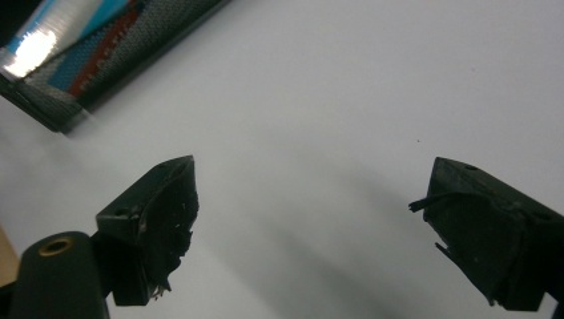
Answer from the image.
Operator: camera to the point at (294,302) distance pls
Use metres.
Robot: I'd estimate 0.158 m.
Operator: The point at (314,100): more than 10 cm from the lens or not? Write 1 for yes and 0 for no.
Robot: 1
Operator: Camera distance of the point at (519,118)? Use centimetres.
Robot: 19.4 cm from the camera.
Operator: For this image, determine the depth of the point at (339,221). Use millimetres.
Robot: The depth is 178 mm.
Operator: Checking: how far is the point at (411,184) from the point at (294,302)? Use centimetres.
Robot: ~10.1 cm
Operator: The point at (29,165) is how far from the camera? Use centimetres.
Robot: About 26.0 cm.
